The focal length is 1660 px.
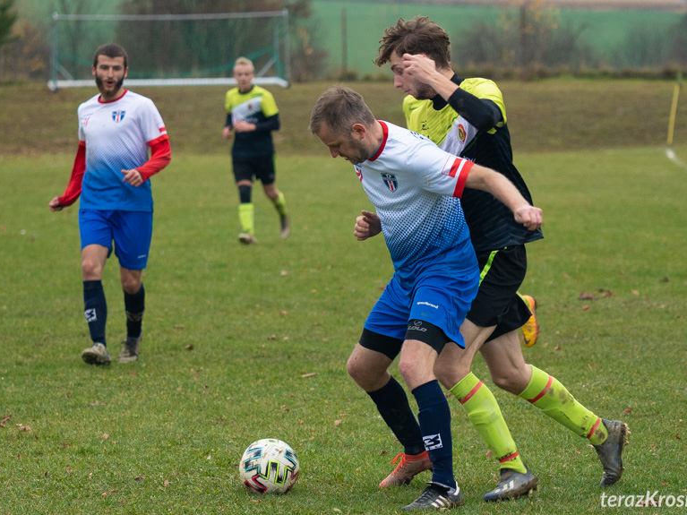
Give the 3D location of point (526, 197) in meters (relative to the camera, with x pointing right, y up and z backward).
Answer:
(0.90, 0.30, -8.18)

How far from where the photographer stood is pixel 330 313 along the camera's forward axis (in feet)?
55.5

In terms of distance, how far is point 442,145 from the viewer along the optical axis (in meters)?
8.63

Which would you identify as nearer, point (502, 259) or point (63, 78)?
point (502, 259)

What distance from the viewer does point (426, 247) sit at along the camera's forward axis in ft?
25.8

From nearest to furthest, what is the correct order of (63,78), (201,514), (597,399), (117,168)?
(201,514), (597,399), (117,168), (63,78)

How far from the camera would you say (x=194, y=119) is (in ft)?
217

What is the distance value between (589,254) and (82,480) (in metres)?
14.7

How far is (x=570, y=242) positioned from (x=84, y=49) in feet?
125

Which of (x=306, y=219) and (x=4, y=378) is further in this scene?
(x=306, y=219)

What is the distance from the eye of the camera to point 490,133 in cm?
820

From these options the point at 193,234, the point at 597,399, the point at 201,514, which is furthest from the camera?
the point at 193,234

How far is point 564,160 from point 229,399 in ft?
133

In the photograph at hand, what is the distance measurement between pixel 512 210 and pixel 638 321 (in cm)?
894

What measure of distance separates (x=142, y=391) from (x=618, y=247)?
1272 centimetres

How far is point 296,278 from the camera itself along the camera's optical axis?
66.1 ft

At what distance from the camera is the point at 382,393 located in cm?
849

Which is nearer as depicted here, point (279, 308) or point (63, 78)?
point (279, 308)

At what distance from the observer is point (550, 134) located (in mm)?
65157

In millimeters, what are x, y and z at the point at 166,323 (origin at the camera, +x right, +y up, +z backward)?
(-1728, -646, -16225)

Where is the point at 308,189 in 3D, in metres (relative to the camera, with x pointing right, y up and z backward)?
(-0.82, 1.60, -39.03)

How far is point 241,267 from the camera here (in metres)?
21.7

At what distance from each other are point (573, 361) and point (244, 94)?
1278 centimetres
